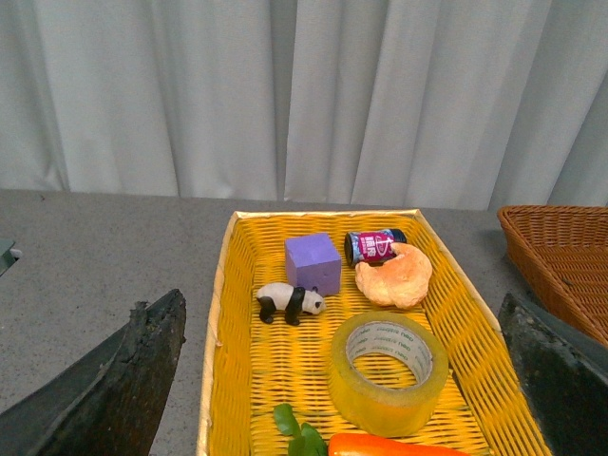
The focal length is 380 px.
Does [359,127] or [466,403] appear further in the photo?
[359,127]

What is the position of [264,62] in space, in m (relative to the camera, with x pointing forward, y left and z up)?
(0.576, 0.059, 0.262)

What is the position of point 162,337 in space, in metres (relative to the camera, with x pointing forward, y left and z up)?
(0.084, 0.031, -0.023)

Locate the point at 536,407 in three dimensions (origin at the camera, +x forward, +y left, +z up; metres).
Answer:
(0.086, -0.053, -0.039)

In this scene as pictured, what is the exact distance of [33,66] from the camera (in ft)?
1.961

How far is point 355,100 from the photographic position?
614 mm

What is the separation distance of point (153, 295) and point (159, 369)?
43.7 cm

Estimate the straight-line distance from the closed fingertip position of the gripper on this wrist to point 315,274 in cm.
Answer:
35.9

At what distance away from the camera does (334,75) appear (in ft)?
1.909

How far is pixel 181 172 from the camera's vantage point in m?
0.693

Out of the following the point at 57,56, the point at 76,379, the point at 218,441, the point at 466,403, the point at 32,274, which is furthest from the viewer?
the point at 57,56

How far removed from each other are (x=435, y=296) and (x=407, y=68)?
34.1cm

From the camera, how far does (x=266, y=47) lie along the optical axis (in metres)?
0.566

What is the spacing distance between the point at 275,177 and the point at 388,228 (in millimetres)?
231

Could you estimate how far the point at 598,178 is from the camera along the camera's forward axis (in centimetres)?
66.4

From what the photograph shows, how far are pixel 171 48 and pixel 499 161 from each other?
0.581 meters

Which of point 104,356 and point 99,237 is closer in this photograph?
point 104,356

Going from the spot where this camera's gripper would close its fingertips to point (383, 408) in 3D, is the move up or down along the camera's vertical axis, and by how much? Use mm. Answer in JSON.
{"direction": "down", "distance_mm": 130}

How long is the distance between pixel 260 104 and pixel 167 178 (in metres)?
0.220

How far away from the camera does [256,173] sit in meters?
0.678

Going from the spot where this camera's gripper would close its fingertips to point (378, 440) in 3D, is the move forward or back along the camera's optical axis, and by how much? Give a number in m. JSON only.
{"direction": "forward", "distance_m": 0.208}

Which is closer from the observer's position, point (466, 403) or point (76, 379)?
point (76, 379)

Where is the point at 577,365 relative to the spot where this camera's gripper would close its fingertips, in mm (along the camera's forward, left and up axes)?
(-28, -43, -7)

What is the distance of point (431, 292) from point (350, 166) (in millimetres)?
288

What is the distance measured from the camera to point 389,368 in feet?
1.340

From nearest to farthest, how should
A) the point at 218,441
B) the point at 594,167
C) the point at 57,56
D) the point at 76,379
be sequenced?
the point at 76,379
the point at 218,441
the point at 57,56
the point at 594,167

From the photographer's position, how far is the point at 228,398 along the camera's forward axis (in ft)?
1.064
